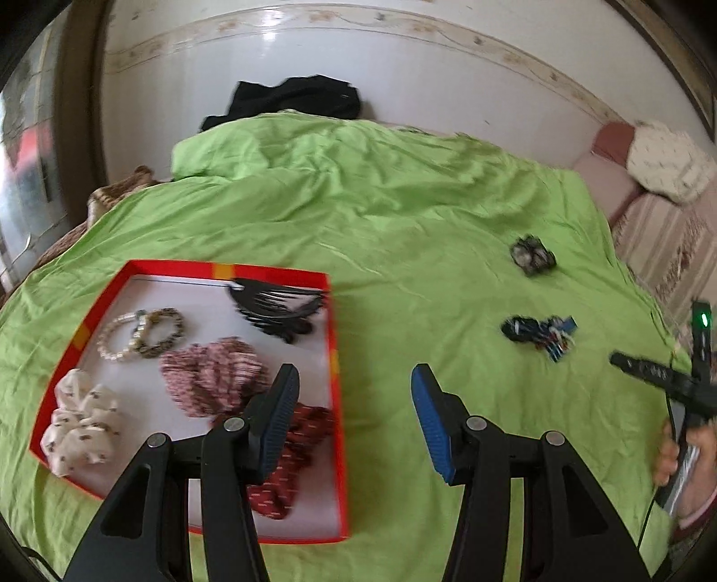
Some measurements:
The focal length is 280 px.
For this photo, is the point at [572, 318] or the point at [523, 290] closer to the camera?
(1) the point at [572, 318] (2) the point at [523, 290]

1

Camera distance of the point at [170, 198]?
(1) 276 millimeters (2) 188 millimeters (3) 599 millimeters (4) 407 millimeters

4

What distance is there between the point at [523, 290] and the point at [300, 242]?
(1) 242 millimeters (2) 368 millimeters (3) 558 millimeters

2

